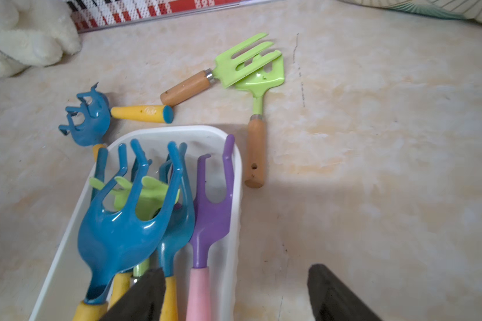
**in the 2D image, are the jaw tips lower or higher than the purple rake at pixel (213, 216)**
The jaw tips are lower in the 2D image.

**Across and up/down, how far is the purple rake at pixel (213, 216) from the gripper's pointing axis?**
The in-plane displacement from the gripper axis to the purple rake at pixel (213, 216) amounts to 0.021 meters left and 0.029 meters down.

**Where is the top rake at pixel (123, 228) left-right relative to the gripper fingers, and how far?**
Approximately 0.086 meters left.

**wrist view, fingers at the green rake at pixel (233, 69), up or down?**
In the picture, up.

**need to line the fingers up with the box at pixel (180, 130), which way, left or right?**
Left, I think.

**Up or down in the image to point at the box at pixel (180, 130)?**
Head up to aim at the box at pixel (180, 130).

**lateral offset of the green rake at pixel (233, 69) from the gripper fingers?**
I'd say 0.005 meters left.

